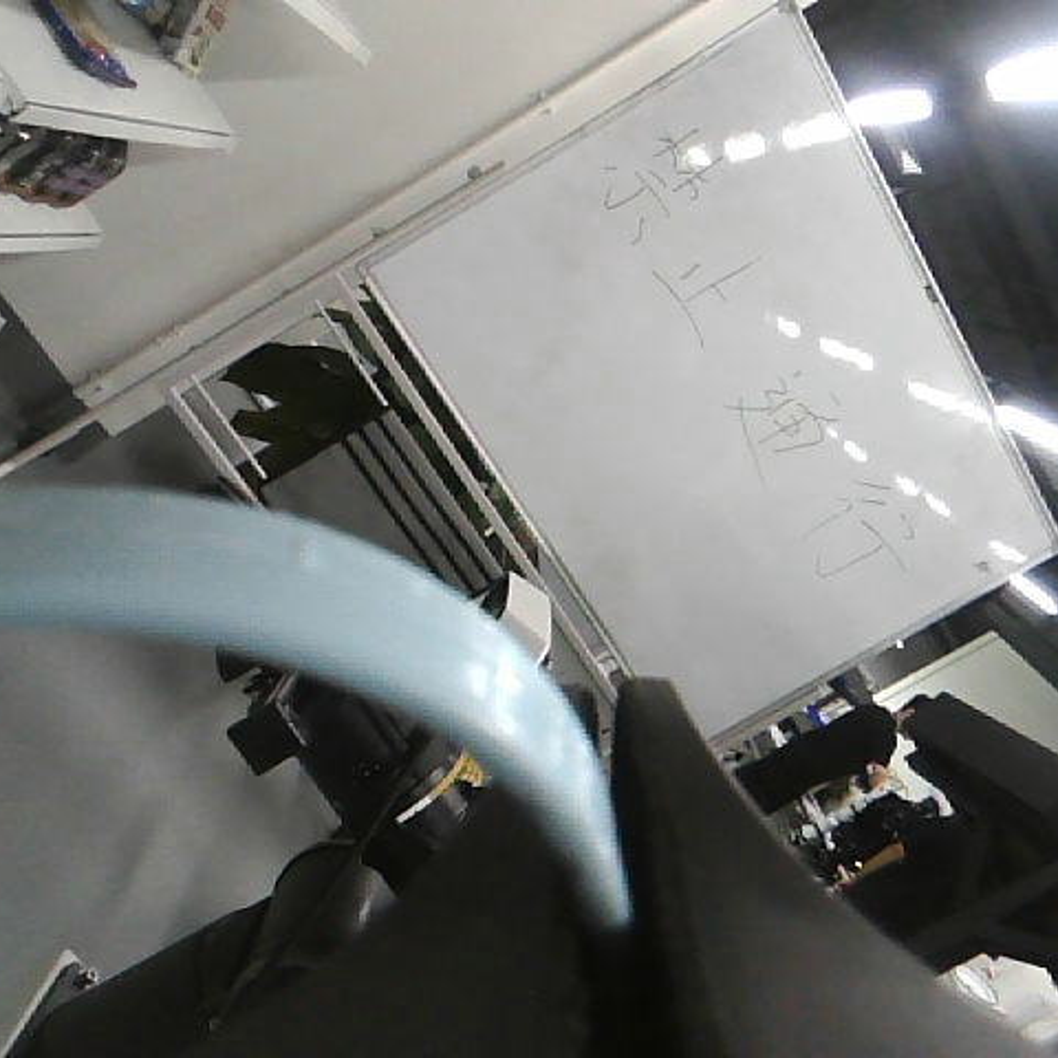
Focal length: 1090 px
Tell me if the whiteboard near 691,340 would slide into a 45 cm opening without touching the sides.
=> no
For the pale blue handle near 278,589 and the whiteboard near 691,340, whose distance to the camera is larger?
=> whiteboard
